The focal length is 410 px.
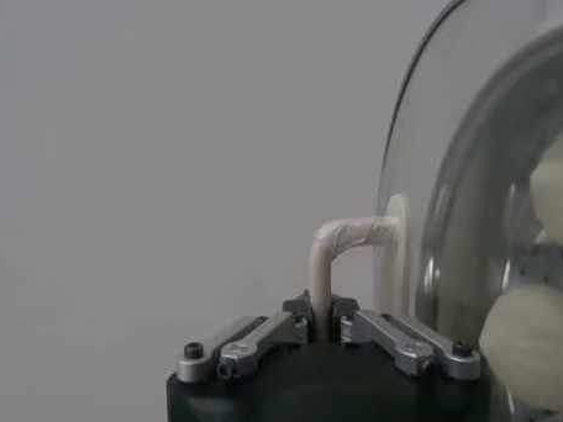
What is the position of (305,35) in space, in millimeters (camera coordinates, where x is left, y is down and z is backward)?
(-34, -247, -572)

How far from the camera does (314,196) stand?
21.97 inches

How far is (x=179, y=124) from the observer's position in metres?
0.569

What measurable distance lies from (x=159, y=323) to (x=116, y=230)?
5.52 inches

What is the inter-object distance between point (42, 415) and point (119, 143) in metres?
0.378

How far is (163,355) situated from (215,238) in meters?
0.171

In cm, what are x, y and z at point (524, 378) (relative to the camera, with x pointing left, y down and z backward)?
(-15.2, 10.5, -24.8)

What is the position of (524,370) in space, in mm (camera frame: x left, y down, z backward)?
(-152, 100, -247)

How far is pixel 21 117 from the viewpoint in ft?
1.898

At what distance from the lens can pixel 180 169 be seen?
564 mm

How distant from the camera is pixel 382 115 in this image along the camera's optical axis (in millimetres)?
561

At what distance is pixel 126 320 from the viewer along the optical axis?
551mm

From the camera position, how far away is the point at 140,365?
54.7 centimetres

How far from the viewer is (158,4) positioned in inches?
22.95

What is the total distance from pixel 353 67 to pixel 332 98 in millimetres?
53

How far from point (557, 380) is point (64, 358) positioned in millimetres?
562

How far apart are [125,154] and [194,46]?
0.592 ft

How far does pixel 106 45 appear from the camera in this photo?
581 millimetres
